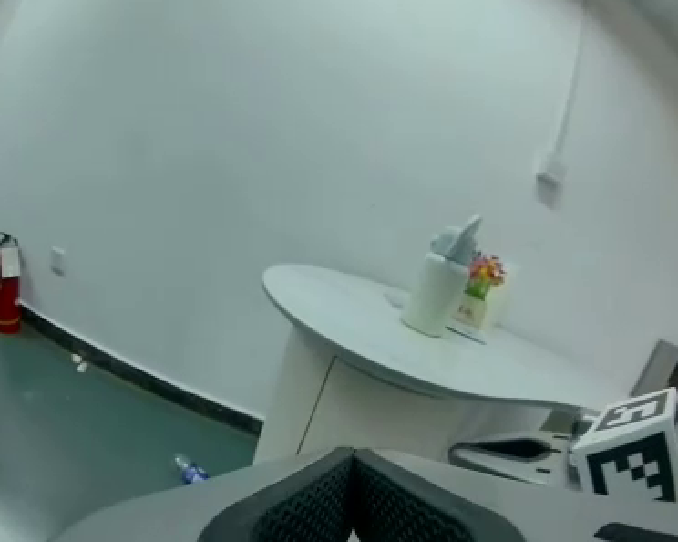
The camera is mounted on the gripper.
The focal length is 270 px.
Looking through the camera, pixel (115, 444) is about 66.4 centimetres away.
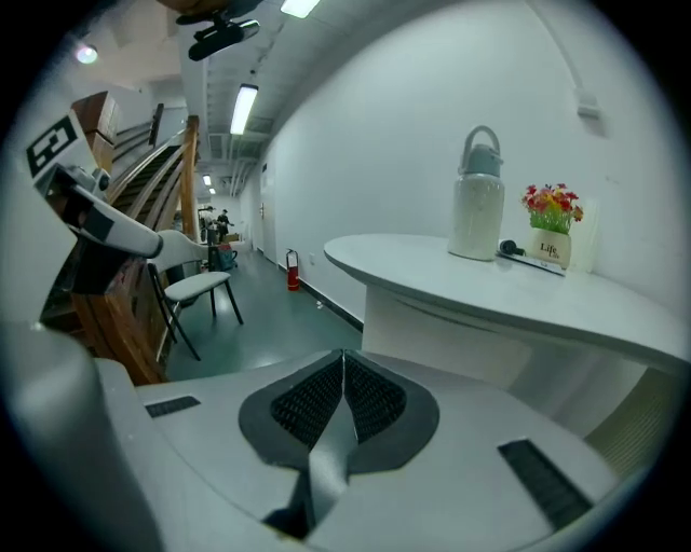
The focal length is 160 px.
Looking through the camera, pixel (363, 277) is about 14.6 centimetres away.
